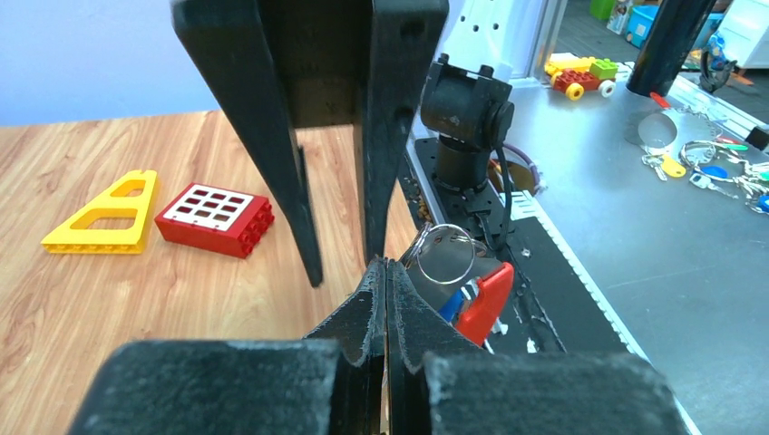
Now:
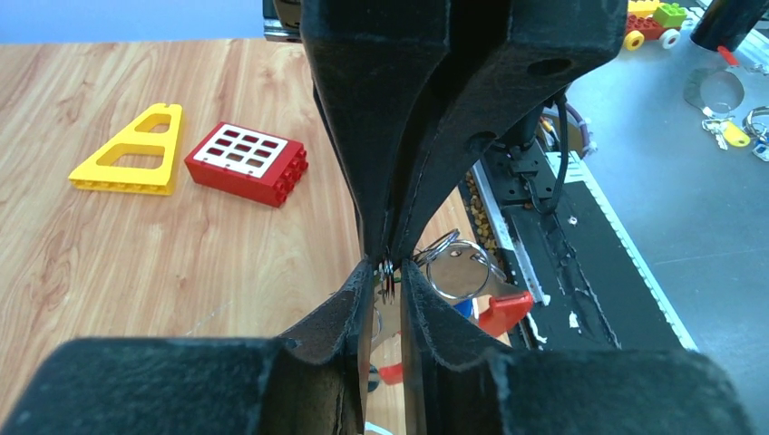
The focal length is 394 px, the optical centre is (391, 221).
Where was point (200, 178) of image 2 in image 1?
[170, 235]
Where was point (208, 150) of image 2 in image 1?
[177, 209]
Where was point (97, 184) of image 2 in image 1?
[69, 247]
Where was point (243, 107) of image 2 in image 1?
[215, 170]
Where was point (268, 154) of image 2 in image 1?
[235, 209]
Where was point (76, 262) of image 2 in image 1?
[41, 323]
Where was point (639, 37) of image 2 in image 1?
[579, 88]
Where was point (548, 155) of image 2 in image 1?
[501, 195]
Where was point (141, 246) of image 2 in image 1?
[108, 303]
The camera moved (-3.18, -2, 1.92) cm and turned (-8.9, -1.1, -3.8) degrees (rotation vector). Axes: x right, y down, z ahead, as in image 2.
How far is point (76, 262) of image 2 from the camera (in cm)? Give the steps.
Same point in image 1: (41, 323)
Lens distortion: small
Without the rotation = (41, 323) rotated by (8.9, 1.1, 3.8) degrees = (58, 237)
Shift in y = 237 - 262 = -25 px
Pixels from centre = 237 - 221 = 16 px
Depth = (focal length * move down - pixels from centre * move ahead) / shift = (394 * (-2) - 16 * 1.92) / (-25) = (-788 - 30.72) / (-25) = -818.72 / (-25) = 32.7 cm
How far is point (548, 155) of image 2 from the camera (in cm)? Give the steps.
Same point in image 1: (501, 195)
Lens distortion: small
Without the rotation = (501, 195) rotated by (8.9, 1.1, 3.8) degrees = (515, 140)
Shift in x = 515 - 548 = -33 px
Pixels from centre = 515 - 391 = 124 px
Depth = (focal length * move right - pixels from centre * move ahead) / shift = (394 * (-3.18) - 124 * 1.92) / (-33) = (-1252.92 - 238.08) / (-33) = -1491 / (-33) = 45.2 cm
